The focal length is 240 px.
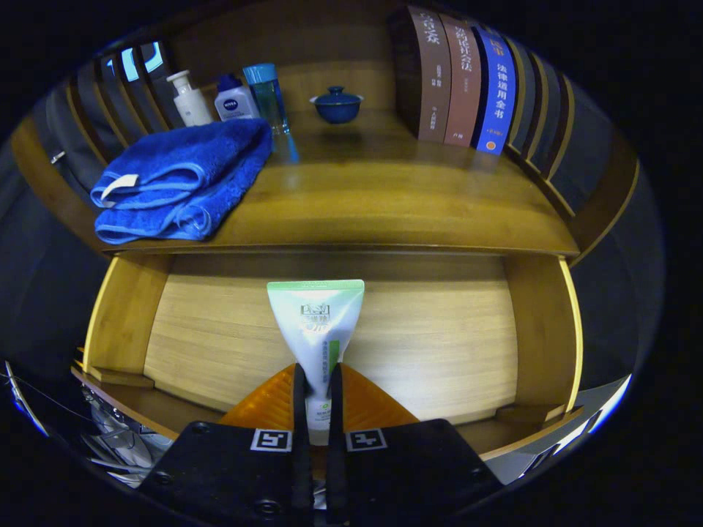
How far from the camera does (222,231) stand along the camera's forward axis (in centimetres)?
17.6

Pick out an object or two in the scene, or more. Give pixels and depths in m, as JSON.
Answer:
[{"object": "open drawer", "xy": [422, 337], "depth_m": 0.247}, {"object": "small blue lidded cup", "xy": [337, 105], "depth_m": 0.248}, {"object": "folded blue towel", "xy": [183, 179], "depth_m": 0.149}, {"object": "bench", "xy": [359, 227], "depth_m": 0.176}]

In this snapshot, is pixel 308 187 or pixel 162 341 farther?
pixel 162 341

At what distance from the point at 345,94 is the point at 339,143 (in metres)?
0.10

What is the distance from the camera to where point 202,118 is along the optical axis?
0.762 ft

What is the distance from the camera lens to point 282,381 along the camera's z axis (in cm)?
10.8

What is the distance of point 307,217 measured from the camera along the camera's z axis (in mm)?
183

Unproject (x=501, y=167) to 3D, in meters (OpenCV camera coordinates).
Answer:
(0.195, -0.140, 0.237)

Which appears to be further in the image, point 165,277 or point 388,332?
point 165,277

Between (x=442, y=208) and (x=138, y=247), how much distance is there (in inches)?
11.45

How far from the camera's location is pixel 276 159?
0.24m

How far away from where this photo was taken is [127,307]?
0.20m

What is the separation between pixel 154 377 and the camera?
0.20m

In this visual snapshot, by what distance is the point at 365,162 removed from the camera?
0.23 meters

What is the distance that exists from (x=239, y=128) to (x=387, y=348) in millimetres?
300

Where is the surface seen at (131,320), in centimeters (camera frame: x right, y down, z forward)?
(-28.1, 8.2, 20.3)

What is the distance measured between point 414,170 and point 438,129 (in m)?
0.10

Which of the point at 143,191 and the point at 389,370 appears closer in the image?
the point at 143,191
